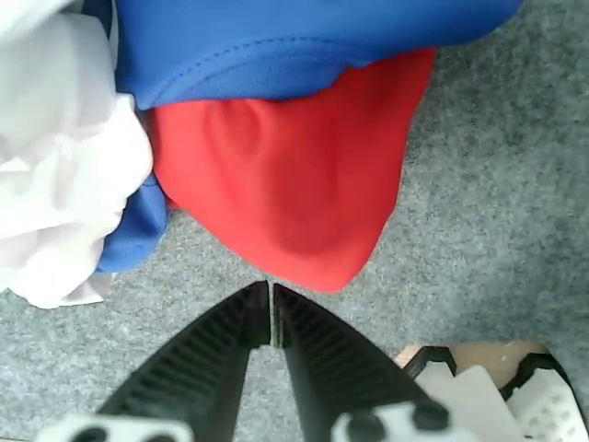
> Let me check the distance from the blue shirt @ (x=275, y=36) to the soft red shirt @ (x=284, y=175). Measure in cm.
Approximately 4.0 cm.
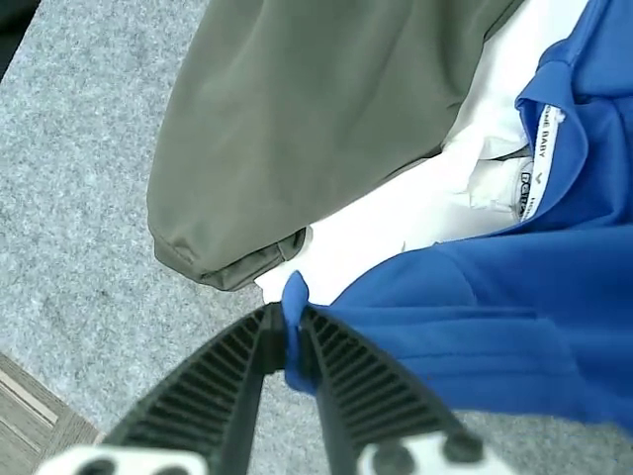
> Let me check the distance from the olive shirt @ (x=316, y=130) to the white shirt @ (x=396, y=219). Measure in cm.
Approximately 5.9 cm.
